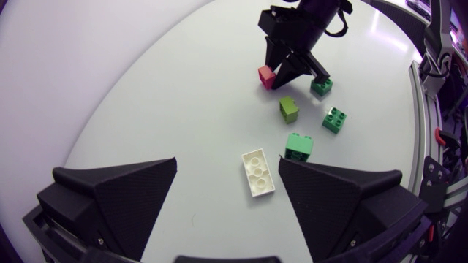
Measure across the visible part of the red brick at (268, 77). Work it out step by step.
Physical size: about 3.9 cm
Opposite edges: (262, 66), (272, 85)
Apparent size = sqrt((272 - 262)^2 + (85 - 66)^2) = 21 px
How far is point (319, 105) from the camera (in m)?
0.260
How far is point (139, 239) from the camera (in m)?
0.056
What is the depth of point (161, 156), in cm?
29.9
